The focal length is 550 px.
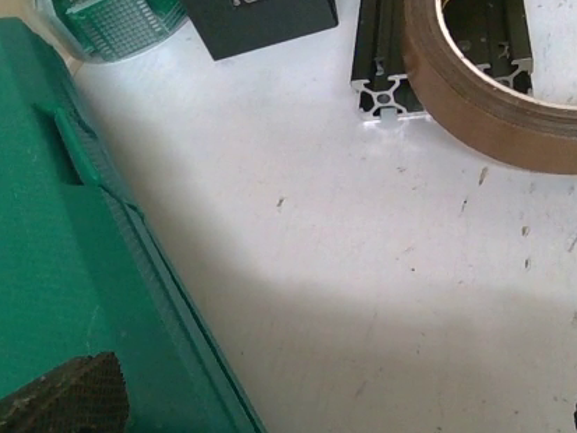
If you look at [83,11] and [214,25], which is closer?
[214,25]

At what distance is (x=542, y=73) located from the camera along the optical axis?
0.594 ft

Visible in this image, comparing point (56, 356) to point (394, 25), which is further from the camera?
point (394, 25)

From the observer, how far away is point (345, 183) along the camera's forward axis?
0.184 metres

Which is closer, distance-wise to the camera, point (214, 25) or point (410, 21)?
point (410, 21)

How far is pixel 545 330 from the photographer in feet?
0.442

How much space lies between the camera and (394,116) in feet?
0.633

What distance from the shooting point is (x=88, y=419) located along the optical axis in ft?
0.291

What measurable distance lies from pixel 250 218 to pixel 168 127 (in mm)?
67

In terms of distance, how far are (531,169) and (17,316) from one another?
14.1cm

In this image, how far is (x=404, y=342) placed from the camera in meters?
0.147

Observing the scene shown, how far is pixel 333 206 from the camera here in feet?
0.592

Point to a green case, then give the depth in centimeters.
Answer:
(9, 277), 14.6 centimeters

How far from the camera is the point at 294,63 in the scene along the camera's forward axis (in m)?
0.228

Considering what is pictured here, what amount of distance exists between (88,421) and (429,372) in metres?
0.085

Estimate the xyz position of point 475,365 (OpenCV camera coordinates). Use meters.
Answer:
(0.048, 0.038, 0.137)

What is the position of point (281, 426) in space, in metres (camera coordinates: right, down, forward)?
(-0.002, 0.055, 0.146)

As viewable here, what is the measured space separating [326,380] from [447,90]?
87 mm

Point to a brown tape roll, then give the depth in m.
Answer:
[574, 25], 0.188 m
